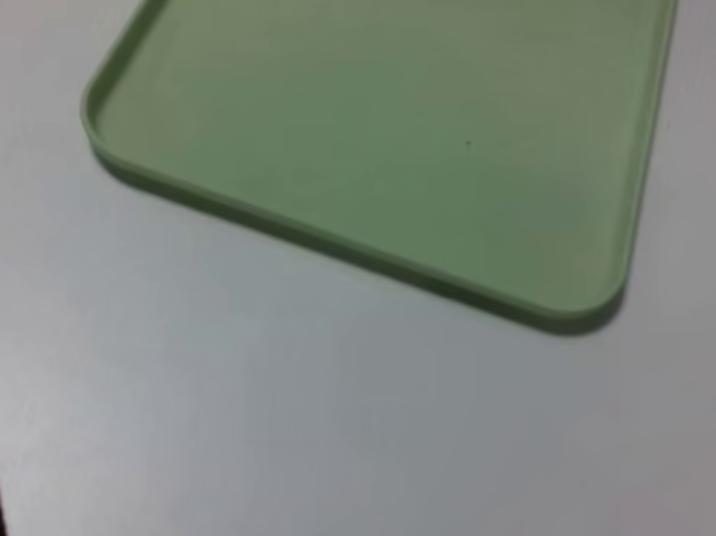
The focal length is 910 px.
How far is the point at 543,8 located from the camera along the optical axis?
503mm

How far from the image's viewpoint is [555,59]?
0.485m

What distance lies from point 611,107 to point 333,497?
0.250m

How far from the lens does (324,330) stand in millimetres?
388

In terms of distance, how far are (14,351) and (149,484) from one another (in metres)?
0.078

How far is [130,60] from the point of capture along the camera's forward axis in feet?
1.455

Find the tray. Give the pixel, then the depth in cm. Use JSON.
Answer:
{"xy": [424, 77], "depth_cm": 46.5}

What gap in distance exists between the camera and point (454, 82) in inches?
18.39

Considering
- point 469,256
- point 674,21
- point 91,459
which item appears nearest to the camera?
point 91,459

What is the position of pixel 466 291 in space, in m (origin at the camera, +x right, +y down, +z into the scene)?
(0.048, 0.010, 0.407)

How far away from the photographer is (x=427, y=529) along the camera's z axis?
1.155ft

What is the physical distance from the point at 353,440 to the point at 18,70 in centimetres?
23.9

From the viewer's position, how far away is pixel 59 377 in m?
0.361

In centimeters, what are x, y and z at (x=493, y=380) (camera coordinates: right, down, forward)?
(5.7, 4.7, 38.8)

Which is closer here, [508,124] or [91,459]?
[91,459]

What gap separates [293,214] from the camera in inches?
16.22
